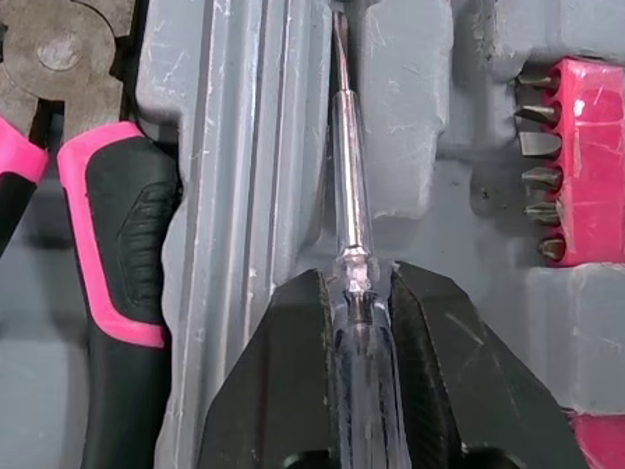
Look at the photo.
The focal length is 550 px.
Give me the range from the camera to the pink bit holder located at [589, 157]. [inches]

4.3 inches

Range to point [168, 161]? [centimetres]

10.2 centimetres

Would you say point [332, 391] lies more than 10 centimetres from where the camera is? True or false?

False

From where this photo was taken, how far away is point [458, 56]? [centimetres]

12.3 centimetres

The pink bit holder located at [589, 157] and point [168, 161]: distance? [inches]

3.3 inches

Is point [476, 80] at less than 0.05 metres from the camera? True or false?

False

